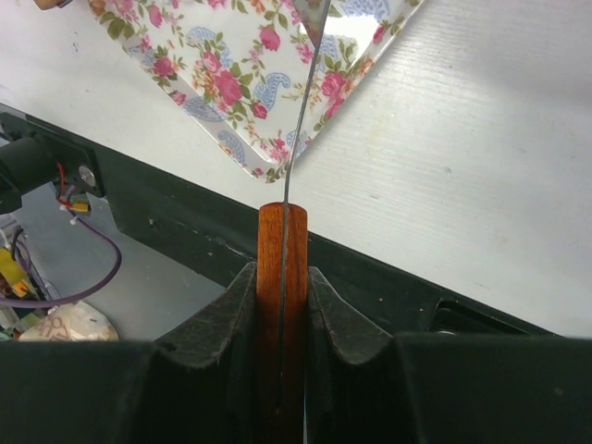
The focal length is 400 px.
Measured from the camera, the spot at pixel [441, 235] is 279 millimeters away.
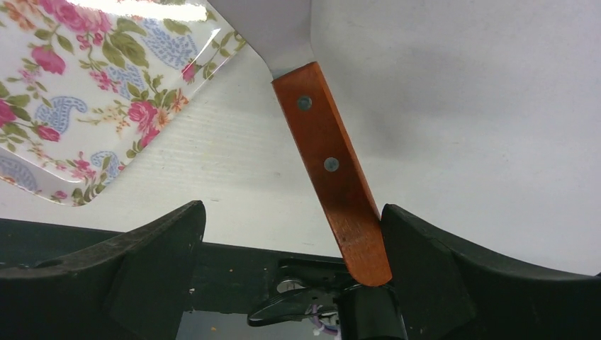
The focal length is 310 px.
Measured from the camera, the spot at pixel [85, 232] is 264 millimeters away.
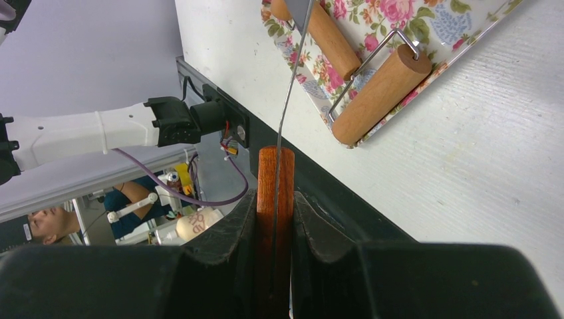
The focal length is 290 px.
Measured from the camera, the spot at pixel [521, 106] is 181 millimeters away.
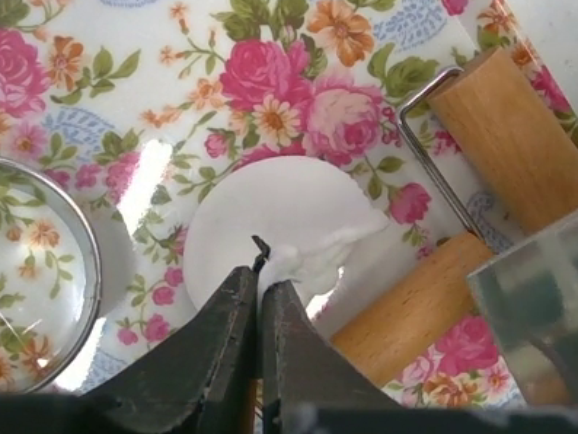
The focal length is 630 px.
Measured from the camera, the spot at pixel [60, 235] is 213 millimeters away.
